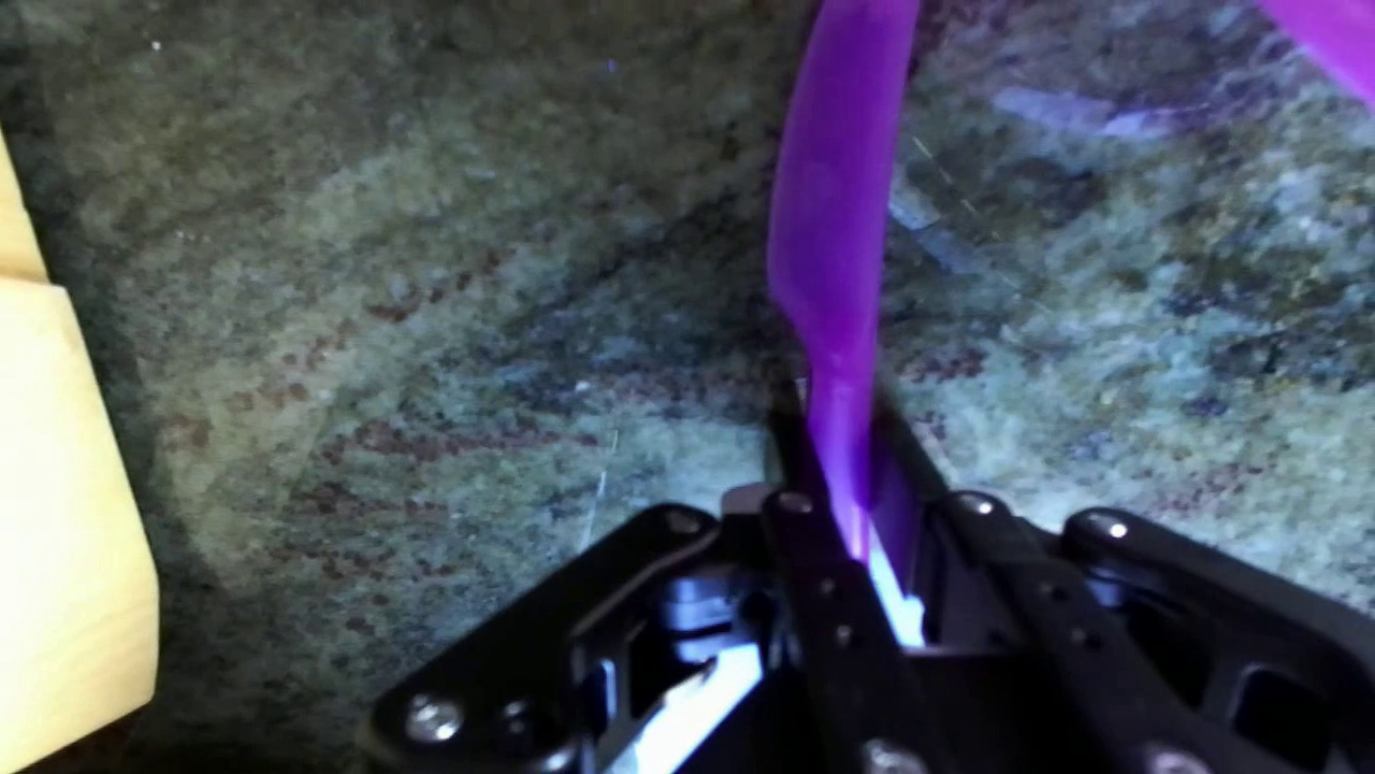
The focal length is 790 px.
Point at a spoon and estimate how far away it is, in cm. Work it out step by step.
Position in the image: (837, 216)
Opposite edges: (767, 269), (879, 279)
Apparent size = sqrt((879 - 767)**2 + (279 - 269)**2) = 112 px
Real size ~ 2.1 cm
Depth = focal length * real size / apparent size = 790 * 2.1 / 112 = 14.8 cm
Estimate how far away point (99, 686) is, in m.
0.16
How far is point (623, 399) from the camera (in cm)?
16.8
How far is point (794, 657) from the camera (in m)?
0.09
